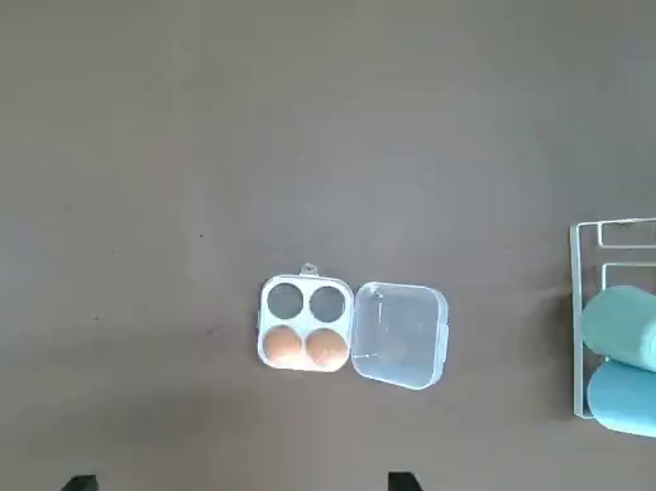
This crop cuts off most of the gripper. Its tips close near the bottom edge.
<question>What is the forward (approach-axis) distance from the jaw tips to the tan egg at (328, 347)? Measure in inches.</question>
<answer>14.5 inches</answer>
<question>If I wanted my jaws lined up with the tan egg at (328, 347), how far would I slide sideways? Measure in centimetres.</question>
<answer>right: 6.4 centimetres</answer>
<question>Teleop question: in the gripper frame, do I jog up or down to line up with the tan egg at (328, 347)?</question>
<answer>down</answer>
